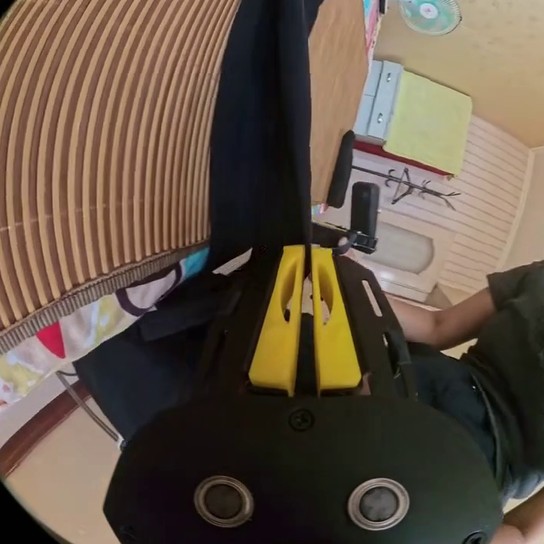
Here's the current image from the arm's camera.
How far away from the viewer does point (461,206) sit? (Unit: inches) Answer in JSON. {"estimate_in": 89.2}
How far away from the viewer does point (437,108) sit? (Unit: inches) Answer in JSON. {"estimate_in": 64.6}
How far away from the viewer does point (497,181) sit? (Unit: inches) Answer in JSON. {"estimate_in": 73.1}
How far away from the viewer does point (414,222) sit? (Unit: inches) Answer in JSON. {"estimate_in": 104.5}
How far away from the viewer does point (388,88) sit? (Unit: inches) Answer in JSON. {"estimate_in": 65.8}
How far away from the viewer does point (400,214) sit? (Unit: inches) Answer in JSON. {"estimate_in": 105.8}
